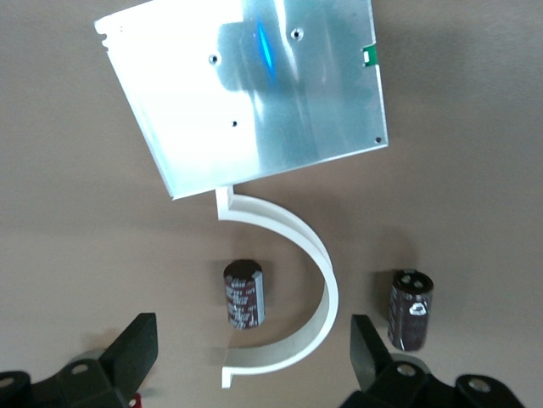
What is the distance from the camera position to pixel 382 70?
201mm

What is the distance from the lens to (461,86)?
204mm

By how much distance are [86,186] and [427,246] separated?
0.854 ft

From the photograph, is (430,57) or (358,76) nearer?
(358,76)

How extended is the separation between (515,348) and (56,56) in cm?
43.4

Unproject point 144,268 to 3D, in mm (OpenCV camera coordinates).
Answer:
(-106, 50, 269)

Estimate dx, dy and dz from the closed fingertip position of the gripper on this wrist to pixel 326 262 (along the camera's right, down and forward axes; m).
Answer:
(0.047, -0.023, 0.070)

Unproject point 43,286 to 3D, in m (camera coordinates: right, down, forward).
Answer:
(-0.197, 0.068, 0.279)

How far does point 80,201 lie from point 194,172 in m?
0.113

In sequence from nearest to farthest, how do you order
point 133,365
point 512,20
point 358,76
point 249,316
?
1. point 133,365
2. point 358,76
3. point 512,20
4. point 249,316

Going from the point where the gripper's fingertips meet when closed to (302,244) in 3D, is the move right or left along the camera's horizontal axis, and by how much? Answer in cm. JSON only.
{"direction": "right", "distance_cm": 3.0}

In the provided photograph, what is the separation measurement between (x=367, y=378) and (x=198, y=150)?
0.138 m

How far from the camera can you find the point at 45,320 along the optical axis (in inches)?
11.66

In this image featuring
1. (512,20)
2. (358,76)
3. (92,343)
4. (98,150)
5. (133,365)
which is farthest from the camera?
(92,343)

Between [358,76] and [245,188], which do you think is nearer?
[358,76]

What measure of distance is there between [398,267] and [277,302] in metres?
0.104

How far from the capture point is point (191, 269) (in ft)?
0.884

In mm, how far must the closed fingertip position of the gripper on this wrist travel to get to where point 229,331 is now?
148

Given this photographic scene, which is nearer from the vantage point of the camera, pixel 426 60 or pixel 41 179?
pixel 426 60

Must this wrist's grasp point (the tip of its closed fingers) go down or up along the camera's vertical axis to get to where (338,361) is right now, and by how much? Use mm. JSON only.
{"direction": "down", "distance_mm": 85}

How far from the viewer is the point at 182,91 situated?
171 mm

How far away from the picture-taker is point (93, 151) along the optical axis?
0.226m

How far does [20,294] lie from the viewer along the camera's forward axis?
11.14 inches

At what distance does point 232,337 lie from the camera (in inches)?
11.92

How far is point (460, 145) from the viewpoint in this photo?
0.722 feet

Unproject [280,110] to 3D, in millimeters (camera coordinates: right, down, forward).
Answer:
(3, -51, 175)

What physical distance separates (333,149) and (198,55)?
0.085 m
